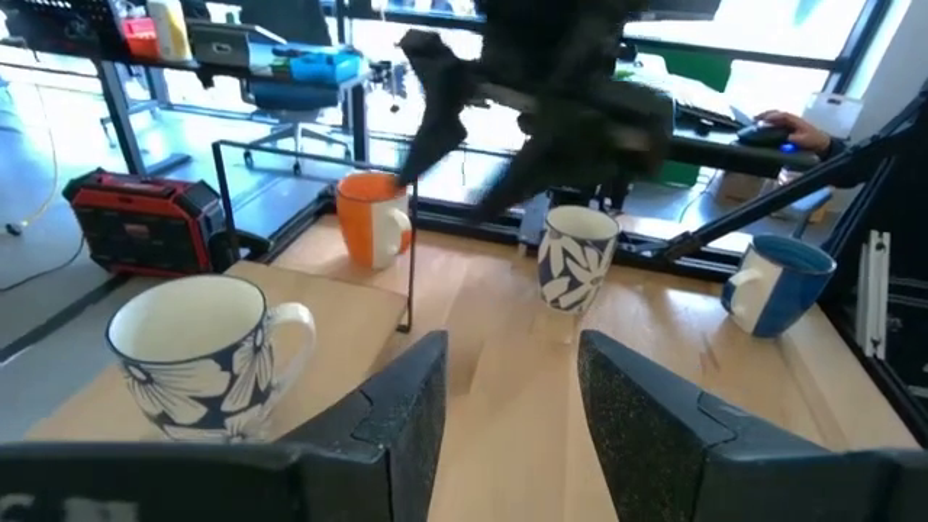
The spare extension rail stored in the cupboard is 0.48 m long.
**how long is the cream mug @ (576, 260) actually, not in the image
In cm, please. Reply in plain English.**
Around 12.5 centimetres, longest side.

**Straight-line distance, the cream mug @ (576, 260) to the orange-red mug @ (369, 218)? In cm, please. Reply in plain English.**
Looks like 24.0 centimetres.

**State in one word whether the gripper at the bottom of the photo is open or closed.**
Open

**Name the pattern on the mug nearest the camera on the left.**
White flowers on dark blue

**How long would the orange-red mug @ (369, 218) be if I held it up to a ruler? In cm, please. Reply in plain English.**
Best guess, 11.9 centimetres.

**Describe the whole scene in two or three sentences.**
Several mugs stand on a light wooden work surface, with dark gripper jaws in the foreground and another dark, blurry mechanical part above. Behind the surface are desks, an office chair and large bright windows. A person's hand rests on a computer mouse at the right.

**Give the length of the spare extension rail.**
0.48 m

